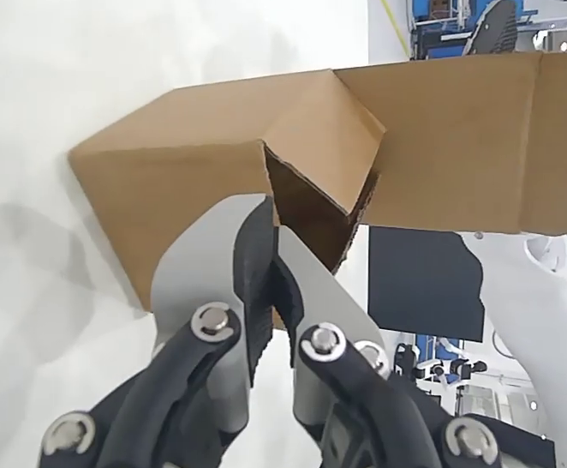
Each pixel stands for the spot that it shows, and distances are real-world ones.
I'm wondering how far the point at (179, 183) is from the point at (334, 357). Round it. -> That's roughly 0.08 m.
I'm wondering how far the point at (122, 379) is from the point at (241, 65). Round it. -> That's roughly 0.20 m.
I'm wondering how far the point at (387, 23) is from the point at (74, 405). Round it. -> That's roughly 4.94 m.
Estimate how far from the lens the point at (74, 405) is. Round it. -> Approximately 0.15 m.
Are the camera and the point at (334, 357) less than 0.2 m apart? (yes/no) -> yes
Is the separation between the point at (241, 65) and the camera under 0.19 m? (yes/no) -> no
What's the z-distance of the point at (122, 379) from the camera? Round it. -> Looks like 0.18 m.
